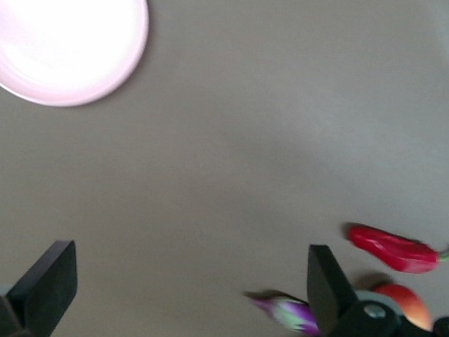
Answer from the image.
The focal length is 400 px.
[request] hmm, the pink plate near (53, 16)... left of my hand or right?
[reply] Left
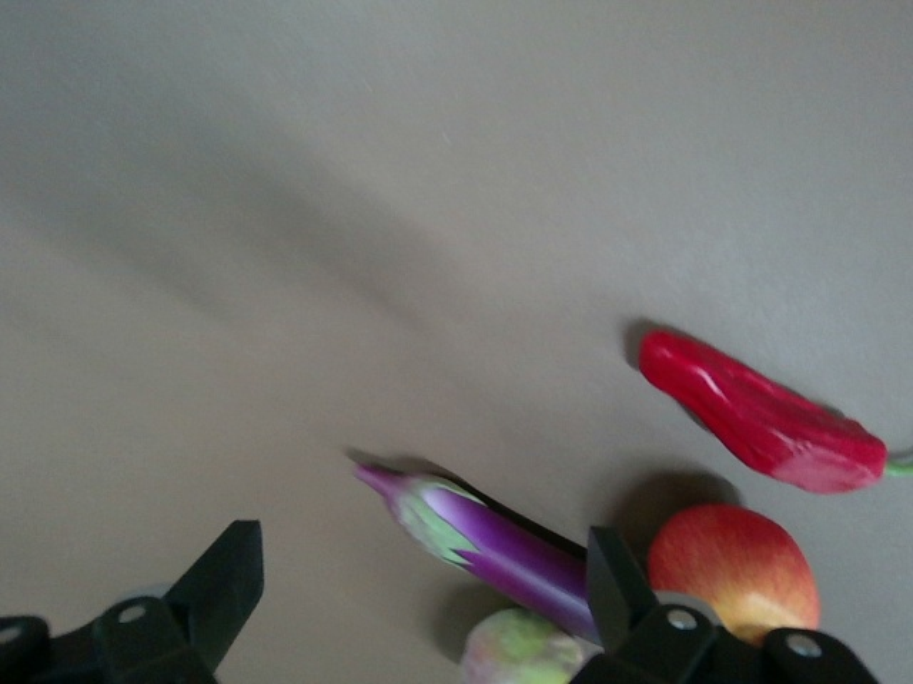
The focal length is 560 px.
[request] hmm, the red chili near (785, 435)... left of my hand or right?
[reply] Right
